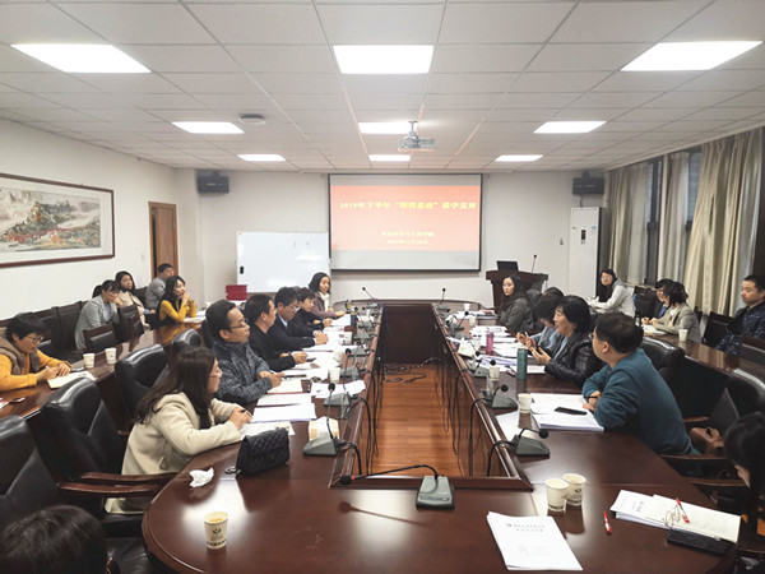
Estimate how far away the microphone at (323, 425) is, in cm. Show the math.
Edge pixels: (332, 385), (331, 457)
Physical size across the view: about 29.7 cm
Apparent size = sqrt((332 - 331)^2 + (457 - 385)^2) = 72 px
Focal length: about 600 px
Depth = focal length * physical size / apparent size = 600 * 29.7 / 72 = 247.5 cm
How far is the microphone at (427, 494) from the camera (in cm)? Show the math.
Edge pixels: (338, 481), (452, 486)
Physical size across the view: about 38.5 cm
Apparent size = sqrt((452 - 338)^2 + (486 - 481)^2) = 114 px
Depth = focal length * physical size / apparent size = 600 * 38.5 / 114 = 202.6 cm
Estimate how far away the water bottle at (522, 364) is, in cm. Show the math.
Edge pixels: (522, 348), (521, 380)
Physical size across the view: about 20.4 cm
Apparent size = sqrt((522 - 521)^2 + (380 - 348)^2) = 32 px
Depth = focal length * physical size / apparent size = 600 * 20.4 / 32 = 382.5 cm
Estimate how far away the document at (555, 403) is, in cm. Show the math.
Edge pixels: (531, 403), (582, 403)
Physical size across the view: about 27.2 cm
Apparent size = 582 - 531 = 51 px
Depth = focal length * physical size / apparent size = 600 * 27.2 / 51 = 320.0 cm
